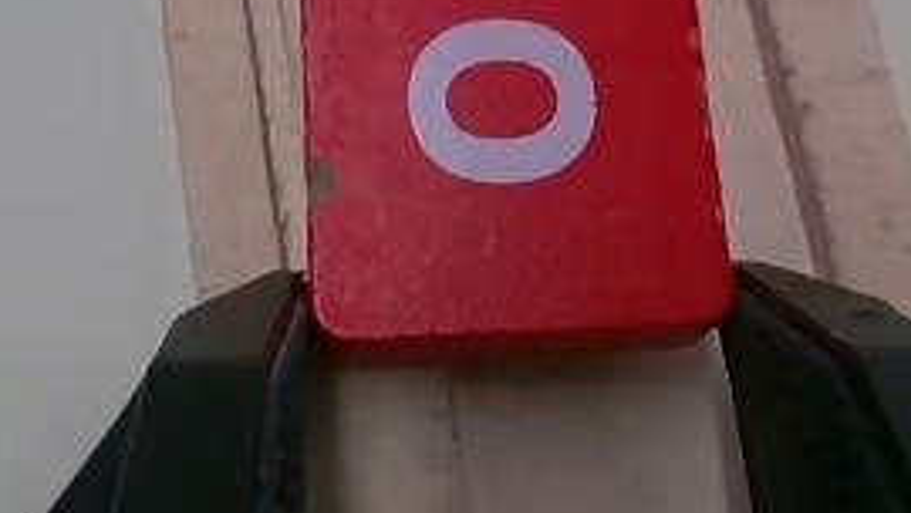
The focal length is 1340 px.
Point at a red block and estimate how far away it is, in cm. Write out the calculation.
Position in the image: (514, 173)
Edges: (310, 161), (711, 140)
Size in pixels = √((711 - 310)² + (161 - 140)²) = 402 px
Real size ≈ 2.9 cm
Distance from the camera = focal length × real size / size in pixels = 1340 × 2.9 / 402 = 9.7 cm
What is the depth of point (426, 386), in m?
0.10
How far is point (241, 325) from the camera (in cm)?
9.0
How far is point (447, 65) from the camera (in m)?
0.10
